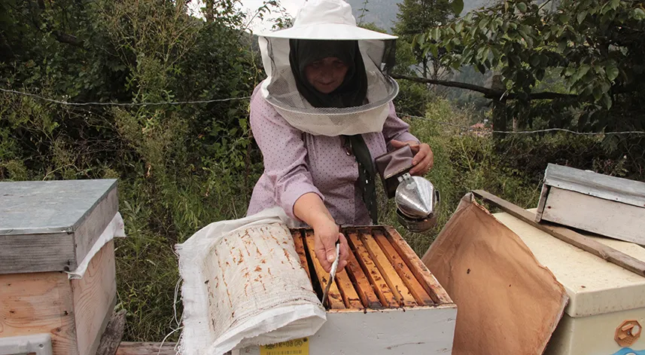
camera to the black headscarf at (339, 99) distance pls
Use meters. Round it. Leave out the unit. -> 1.82
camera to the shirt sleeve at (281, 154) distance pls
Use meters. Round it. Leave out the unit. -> 1.74
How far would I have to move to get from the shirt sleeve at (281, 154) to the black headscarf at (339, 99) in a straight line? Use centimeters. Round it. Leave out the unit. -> 25
